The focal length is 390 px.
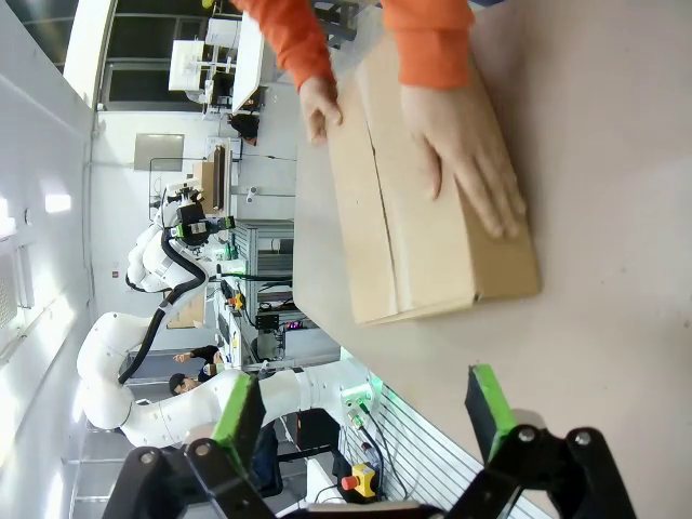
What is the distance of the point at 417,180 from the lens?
1.448 ft

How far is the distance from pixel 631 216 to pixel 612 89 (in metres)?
0.12

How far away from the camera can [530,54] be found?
1.233 ft

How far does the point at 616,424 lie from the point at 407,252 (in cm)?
31.3

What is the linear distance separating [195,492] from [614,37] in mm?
452

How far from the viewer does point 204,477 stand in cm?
8.1

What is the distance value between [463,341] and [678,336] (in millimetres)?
341

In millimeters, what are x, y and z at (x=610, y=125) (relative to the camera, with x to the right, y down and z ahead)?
(258, -139, 296)

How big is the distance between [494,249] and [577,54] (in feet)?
0.76

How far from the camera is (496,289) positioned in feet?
1.24

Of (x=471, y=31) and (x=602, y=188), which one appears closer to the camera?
(x=602, y=188)

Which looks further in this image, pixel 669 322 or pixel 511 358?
pixel 511 358

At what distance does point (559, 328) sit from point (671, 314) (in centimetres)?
14.3

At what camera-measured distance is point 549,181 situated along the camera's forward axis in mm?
383

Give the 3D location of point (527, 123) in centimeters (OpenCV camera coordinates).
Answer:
(21.9, -17.3, 40.4)

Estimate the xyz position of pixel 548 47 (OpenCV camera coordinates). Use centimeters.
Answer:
(23.3, -25.1, 34.7)

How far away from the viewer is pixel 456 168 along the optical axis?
364 millimetres

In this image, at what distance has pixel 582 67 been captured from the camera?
12.29 inches

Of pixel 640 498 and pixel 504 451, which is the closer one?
pixel 504 451

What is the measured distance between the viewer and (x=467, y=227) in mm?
376

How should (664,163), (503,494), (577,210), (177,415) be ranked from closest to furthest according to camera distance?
(503,494) < (664,163) < (577,210) < (177,415)

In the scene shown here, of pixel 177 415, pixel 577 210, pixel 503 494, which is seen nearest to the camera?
pixel 503 494

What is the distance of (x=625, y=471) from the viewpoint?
0.28 metres
